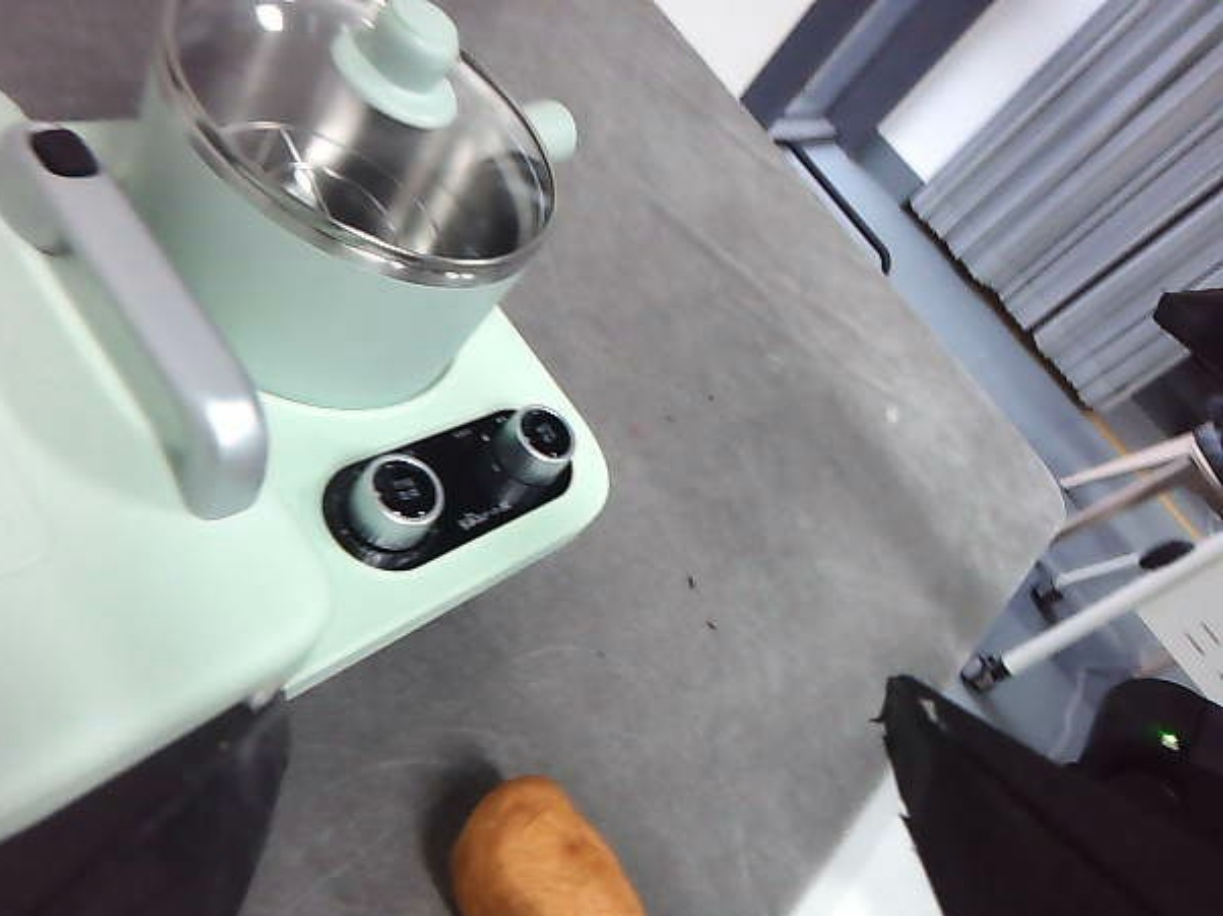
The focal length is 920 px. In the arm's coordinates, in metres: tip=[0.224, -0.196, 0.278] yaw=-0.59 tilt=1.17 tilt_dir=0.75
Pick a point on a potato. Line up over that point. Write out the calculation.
Potato: at (547, 902)
Going straight down, the gripper lands: below the image
Gap right in the image ~ 0.098 m
Gap up in the image ~ 0.056 m
Image right, in the arm's axes = (cos(yaw), sin(yaw)) = (cos(-0.59), sin(-0.59)) = (0.831, -0.556)
Image up, in the arm's axes = (-sin(yaw), cos(yaw)) = (0.556, 0.831)
Move = gap right * image right + gap up * image up = 0.098 * (0.831, -0.556) + 0.056 * (0.556, 0.831) = (0.113, -0.008) m
New position = tip + move = (0.224, -0.196) + (0.113, -0.008) = (0.337, -0.204) m
Length of the move = sqrt(0.113**2 + (-0.008)**2) = 0.113 m
Lined up already (within 0.02 m)? 0.113 >= 0.02, so no
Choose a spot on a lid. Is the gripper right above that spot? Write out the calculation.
Lid: at (344, 110)
Going straight down, the gripper lands: below the image
Gap right in the image ~ -0.059 m
Gap up in the image ~ 0.271 m
Image right, in the arm's axes = (cos(yaw), sin(yaw)) = (cos(-0.59), sin(-0.59)) = (0.831, -0.556)
Image up, in the arm's axes = (-sin(yaw), cos(yaw)) = (0.556, 0.831)
Move = gap right * image right + gap up * image up = -0.059 * (0.831, -0.556) + 0.271 * (0.556, 0.831) = (0.102, 0.258) m
New position = tip + move = (0.224, -0.196) + (0.102, 0.258) = (0.326, 0.062) m
Length of the move = sqrt(0.102**2 + 0.258**2) = 0.277 m
Lined up (within 0.02 m)? 0.277 >= 0.02, so no
